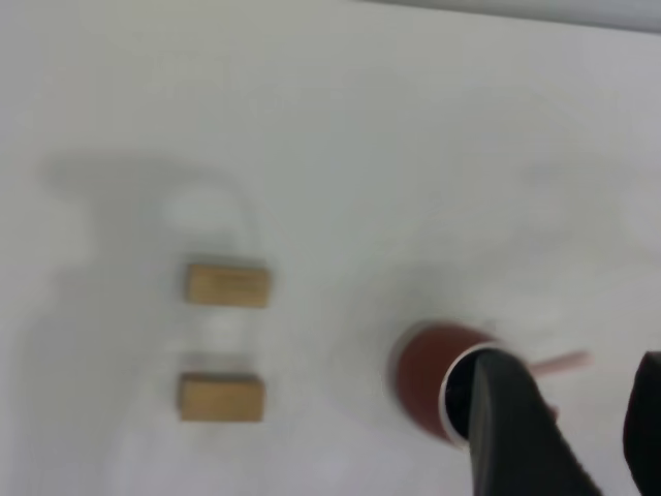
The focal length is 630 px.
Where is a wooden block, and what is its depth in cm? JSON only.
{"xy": [230, 286], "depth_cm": 47.7}
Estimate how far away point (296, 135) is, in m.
0.508
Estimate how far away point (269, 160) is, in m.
0.503
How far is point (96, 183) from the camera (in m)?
0.469
